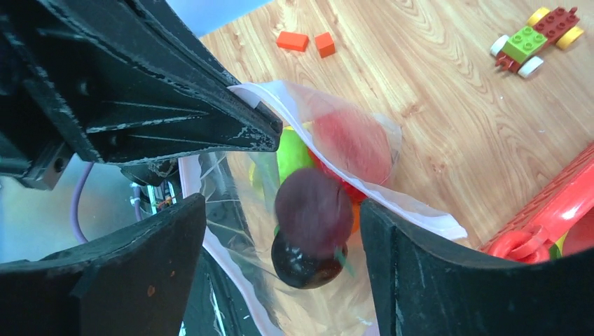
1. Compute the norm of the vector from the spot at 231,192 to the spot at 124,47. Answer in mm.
The distance separating the spot at 231,192 and the spot at 124,47 is roughly 366 mm.
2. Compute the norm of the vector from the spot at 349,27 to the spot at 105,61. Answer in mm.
The distance separating the spot at 349,27 and the spot at 105,61 is roughly 469 mm.
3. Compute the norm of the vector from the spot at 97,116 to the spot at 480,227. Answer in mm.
The distance separating the spot at 97,116 and the spot at 480,227 is roughly 404 mm.
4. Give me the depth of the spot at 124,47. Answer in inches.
The distance from the camera to the spot at 124,47 is 3.6 in.
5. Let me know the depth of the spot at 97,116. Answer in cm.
The spot at 97,116 lies at roughly 11.7 cm from the camera.
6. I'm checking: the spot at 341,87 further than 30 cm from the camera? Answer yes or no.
yes
